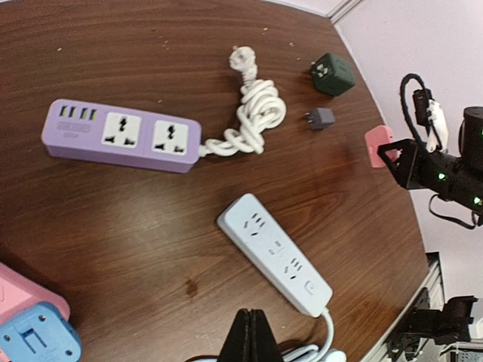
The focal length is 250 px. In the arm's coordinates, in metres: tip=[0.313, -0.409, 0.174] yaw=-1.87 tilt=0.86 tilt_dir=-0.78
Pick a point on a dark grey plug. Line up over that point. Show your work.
Dark grey plug: pixel (321, 117)
Spot straight below the gripper: (170, 285)
Gap right in the image ≈ 0.192 m
Gap up in the image ≈ 0.235 m
Image right, in the arm's axes = (cos(yaw), sin(yaw)) = (cos(-1.87), sin(-1.87)) = (-0.295, -0.956)
Image up, in the arm's axes = (-sin(yaw), cos(yaw)) = (0.956, -0.295)
Move = gap right × image right + gap up × image up = 0.192 × (-0.295, -0.956) + 0.235 × (0.956, -0.295) = (0.168, -0.253) m
New position = tip + move = (0.313, -0.409) + (0.168, -0.253) = (0.481, -0.662) m
Distance to move = √(0.168² + (-0.253)²) = 0.304 m
Lined up already (within 0.02 m)? 0.304 ≥ 0.02, so no
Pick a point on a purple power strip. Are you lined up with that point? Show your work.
Purple power strip: pixel (84, 131)
Spot straight below the gripper: (170, 285)
Gap right in the image ≈ -0.103 m
Gap up in the image ≈ 0.130 m
Image right, in the arm's axes = (cos(yaw), sin(yaw)) = (cos(-1.87), sin(-1.87)) = (-0.295, -0.956)
Image up, in the arm's axes = (-sin(yaw), cos(yaw)) = (0.956, -0.295)
Move = gap right × image right + gap up × image up = -0.103 × (-0.295, -0.956) + 0.130 × (0.956, -0.295) = (0.155, 0.060) m
New position = tip + move = (0.313, -0.409) + (0.155, 0.060) = (0.468, -0.349) m
Distance to move = √(0.155² + 0.060²) = 0.166 m
Lined up (within 0.02 m)? 0.166 ≥ 0.02, so no
